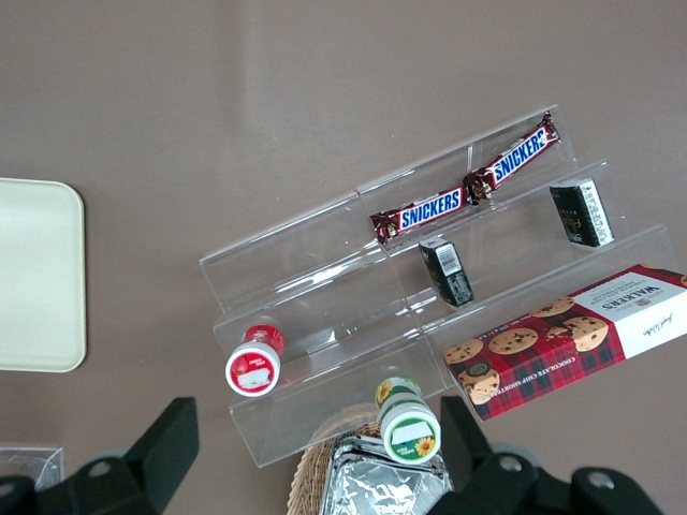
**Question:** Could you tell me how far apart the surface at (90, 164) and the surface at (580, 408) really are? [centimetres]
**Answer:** ~75.9 cm.

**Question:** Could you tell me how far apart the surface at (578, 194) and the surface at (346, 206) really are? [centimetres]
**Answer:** ~27.5 cm.

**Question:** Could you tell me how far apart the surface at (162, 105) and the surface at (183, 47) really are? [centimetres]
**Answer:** ~7.7 cm.

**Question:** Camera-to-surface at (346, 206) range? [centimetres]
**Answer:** ~57.4 cm.

